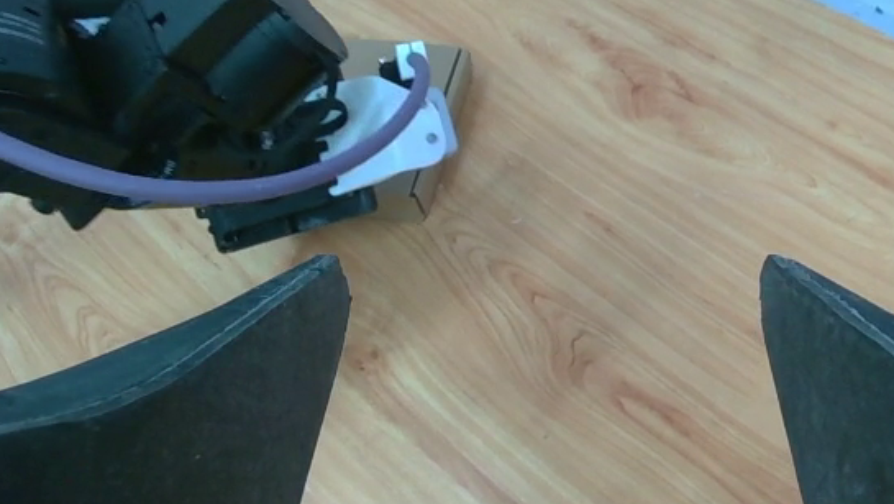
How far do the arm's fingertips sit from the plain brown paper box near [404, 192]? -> That's about 13.4 in.
